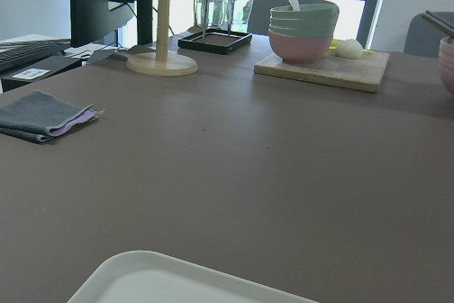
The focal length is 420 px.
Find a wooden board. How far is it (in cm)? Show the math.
Location: (358, 74)
Opposite edges: (254, 72), (383, 72)
Size in the image = 383 - 254 = 129 px
True size ≈ 26.0 cm
Distance = focal length * true size / size in the image = 420 * 26.0 / 129 = 84.7 cm
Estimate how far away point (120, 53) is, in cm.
94.3
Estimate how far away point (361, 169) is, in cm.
49.3
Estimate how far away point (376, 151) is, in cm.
54.2
